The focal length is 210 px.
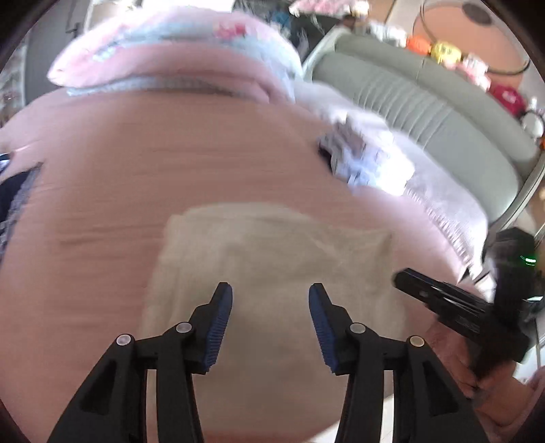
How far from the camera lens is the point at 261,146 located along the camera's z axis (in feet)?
1.446

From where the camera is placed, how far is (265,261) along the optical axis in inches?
8.84

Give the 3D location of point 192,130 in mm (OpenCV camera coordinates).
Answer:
(-180, -229, 419)

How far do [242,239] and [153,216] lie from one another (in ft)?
0.398

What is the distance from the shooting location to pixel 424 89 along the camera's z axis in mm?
639

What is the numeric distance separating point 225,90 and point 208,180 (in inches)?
19.47

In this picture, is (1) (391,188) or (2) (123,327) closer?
(2) (123,327)

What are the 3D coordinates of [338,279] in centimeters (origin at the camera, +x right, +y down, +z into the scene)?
(7.9, 5.8, 23.3)

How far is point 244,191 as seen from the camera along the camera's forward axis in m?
0.326

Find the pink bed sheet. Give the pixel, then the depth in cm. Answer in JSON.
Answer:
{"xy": [136, 170], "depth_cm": 29.1}

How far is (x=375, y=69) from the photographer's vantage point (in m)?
0.836

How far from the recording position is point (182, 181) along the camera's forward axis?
30.4cm

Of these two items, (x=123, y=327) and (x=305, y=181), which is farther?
(x=305, y=181)

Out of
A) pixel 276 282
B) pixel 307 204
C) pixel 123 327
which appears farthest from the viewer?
pixel 307 204

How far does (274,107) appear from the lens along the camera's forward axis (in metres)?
0.645

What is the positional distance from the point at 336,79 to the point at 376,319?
142.2 centimetres

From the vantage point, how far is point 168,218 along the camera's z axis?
0.239 meters

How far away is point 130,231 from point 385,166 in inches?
18.89
